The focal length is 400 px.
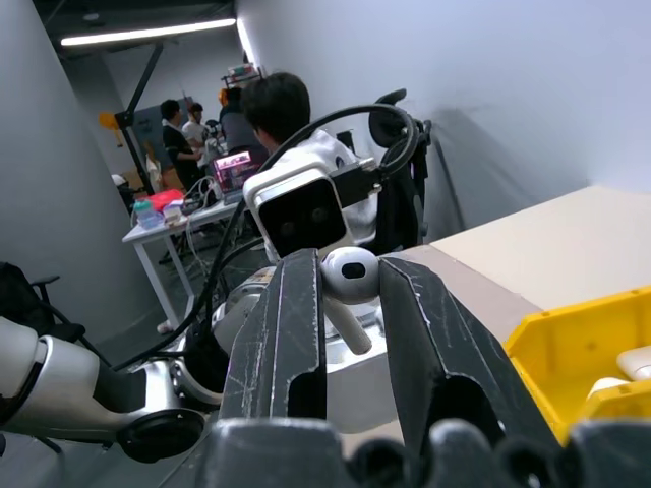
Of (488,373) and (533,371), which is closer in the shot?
(488,373)

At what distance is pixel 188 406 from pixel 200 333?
2.41 inches

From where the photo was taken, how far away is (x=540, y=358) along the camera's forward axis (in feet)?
1.168

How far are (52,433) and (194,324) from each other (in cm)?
11.8

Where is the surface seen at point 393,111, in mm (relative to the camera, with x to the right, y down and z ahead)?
(48, -86, 260)

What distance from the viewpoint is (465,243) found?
741 millimetres

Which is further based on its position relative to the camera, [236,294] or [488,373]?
[236,294]

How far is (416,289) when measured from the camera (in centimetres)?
7.5

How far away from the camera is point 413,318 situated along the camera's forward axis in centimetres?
7.1

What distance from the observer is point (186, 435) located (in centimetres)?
31.7

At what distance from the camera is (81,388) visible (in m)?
0.277

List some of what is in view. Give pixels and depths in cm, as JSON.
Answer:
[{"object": "earbuds", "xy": [348, 277], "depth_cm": 10.1}]

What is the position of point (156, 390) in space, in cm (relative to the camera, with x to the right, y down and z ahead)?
(-12.9, 11.7, 31.5)

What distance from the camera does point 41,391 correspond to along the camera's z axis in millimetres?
258

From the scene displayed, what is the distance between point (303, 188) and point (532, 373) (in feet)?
0.954

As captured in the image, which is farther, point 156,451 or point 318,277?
point 156,451

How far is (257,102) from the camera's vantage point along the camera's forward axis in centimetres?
106.1

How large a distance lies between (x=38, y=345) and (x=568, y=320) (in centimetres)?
41.6
